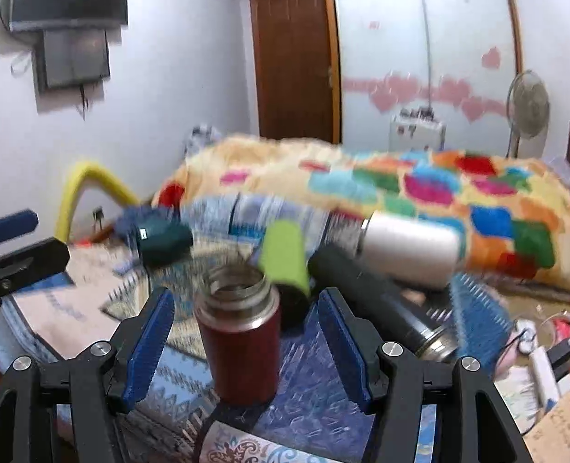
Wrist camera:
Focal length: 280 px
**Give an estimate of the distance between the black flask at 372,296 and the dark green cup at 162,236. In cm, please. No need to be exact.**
About 31 cm apart.

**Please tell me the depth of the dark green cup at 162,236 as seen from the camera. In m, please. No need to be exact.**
Maybe 0.40 m.

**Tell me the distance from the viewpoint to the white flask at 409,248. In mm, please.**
That's 341 mm.

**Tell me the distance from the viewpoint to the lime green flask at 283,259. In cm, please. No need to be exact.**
Its depth is about 33 cm.

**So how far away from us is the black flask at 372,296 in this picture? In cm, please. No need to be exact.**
27 cm, roughly.

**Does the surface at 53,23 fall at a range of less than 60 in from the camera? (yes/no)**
Yes

